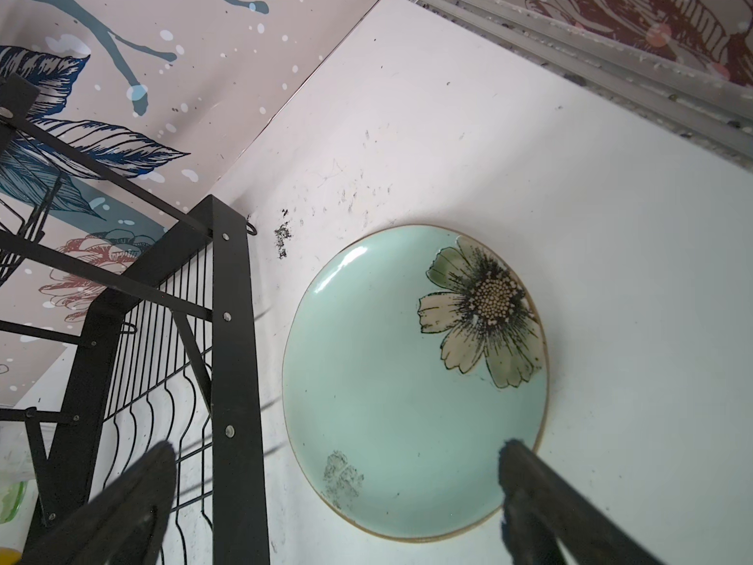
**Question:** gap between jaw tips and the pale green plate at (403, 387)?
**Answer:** The gap from the gripper tips to the pale green plate at (403, 387) is around 147mm.

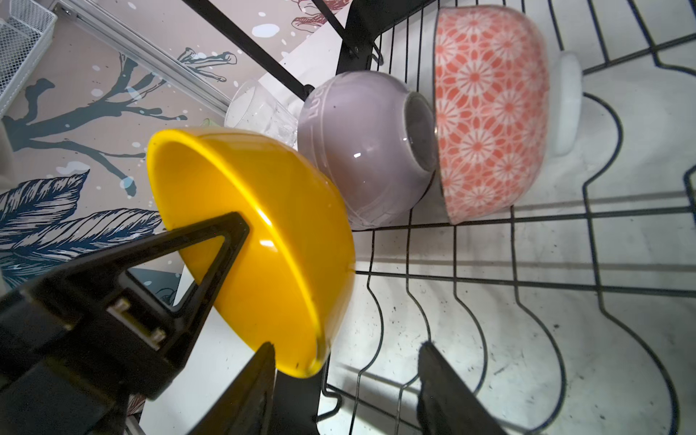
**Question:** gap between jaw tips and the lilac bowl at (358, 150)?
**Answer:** The gap from the gripper tips to the lilac bowl at (358, 150) is around 102mm.

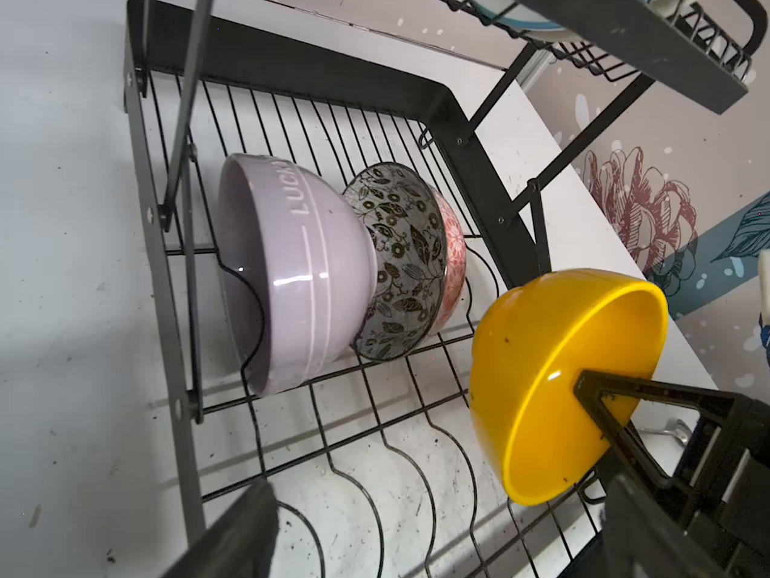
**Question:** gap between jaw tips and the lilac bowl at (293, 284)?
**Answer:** The gap from the gripper tips to the lilac bowl at (293, 284) is around 104mm.

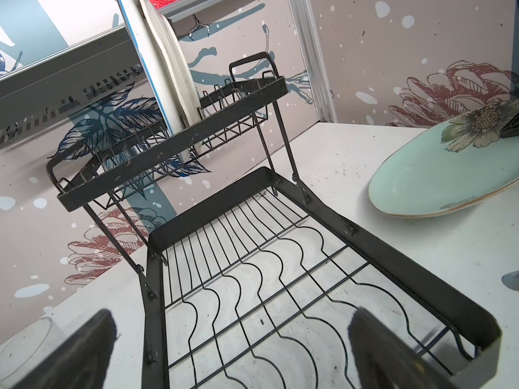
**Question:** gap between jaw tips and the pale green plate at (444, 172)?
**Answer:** The gap from the gripper tips to the pale green plate at (444, 172) is around 384mm.

